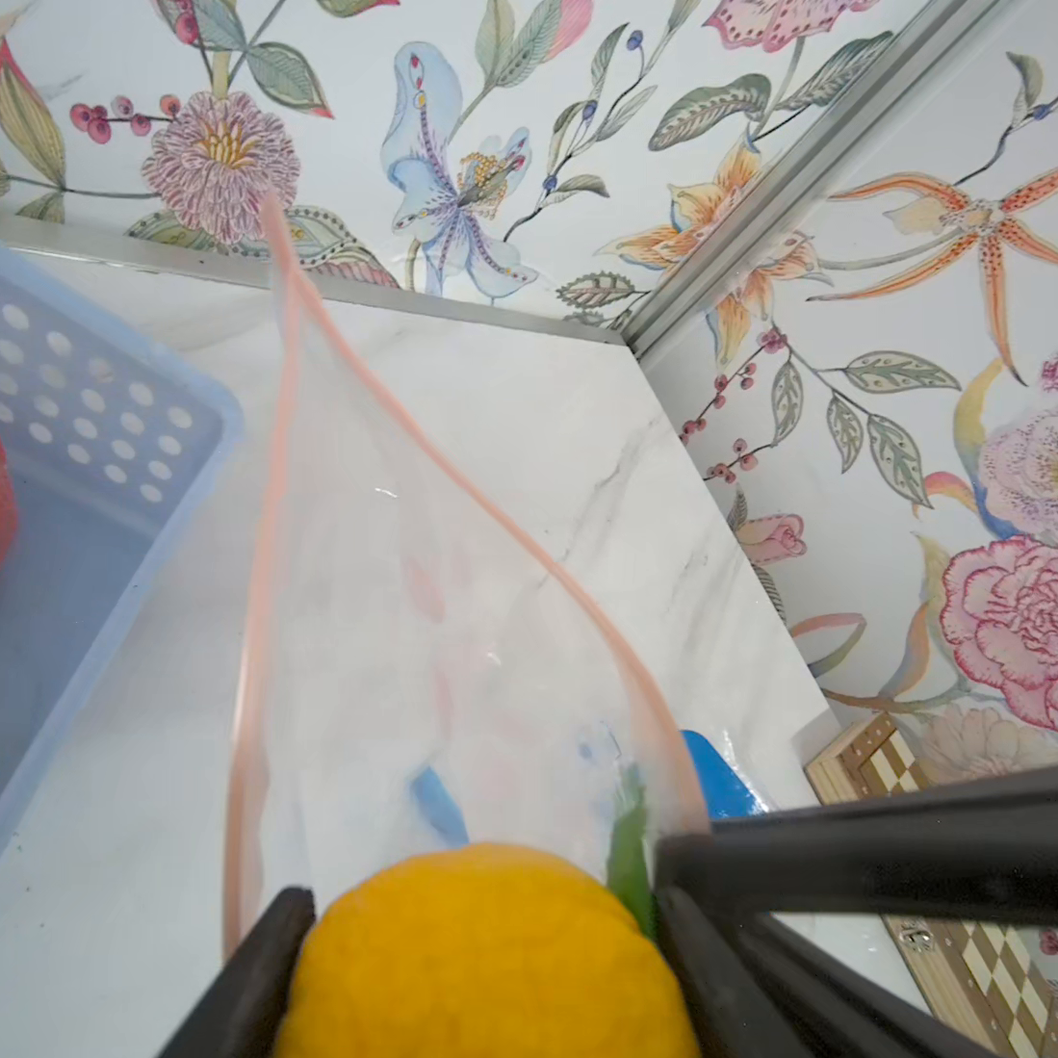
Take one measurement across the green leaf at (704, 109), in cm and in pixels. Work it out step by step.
Physical span ≈ 9.9 cm
Opposite edges: (656, 127), (769, 85)
Span in the image = sqrt((769 - 656)^2 + (127 - 85)^2) = 121 px
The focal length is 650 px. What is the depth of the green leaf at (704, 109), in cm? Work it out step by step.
Distance from the camera = focal length * physical span / span in the image = 650 * 9.9 / 121 = 53.2 cm
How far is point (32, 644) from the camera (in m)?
0.240
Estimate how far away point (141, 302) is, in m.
0.341
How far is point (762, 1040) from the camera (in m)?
0.066
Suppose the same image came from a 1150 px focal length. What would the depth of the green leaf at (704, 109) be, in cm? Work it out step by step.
Distance from the camera = focal length * physical span / span in the image = 1150 * 9.9 / 121 = 94.1 cm
